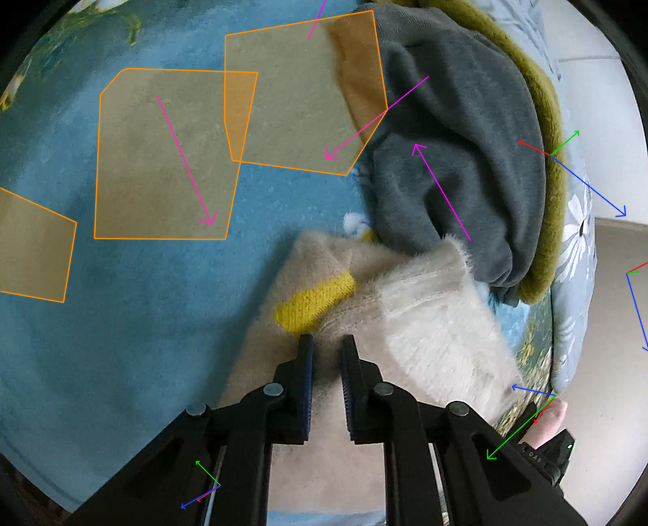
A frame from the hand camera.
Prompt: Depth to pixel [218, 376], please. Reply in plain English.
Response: About 11.8 centimetres.

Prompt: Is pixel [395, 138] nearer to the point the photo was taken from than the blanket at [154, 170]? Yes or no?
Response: no

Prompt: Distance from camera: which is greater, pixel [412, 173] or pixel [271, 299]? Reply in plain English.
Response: That would be pixel [412, 173].

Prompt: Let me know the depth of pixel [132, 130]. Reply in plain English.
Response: The depth is 8.3 centimetres.

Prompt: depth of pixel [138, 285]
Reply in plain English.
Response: Estimated at 9.7 centimetres.

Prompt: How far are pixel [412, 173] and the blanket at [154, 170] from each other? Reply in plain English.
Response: The distance is about 15.2 centimetres.

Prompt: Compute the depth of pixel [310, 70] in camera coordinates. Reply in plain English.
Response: Around 11.7 centimetres.

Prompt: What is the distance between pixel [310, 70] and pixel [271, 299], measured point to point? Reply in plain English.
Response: roughly 14.2 centimetres

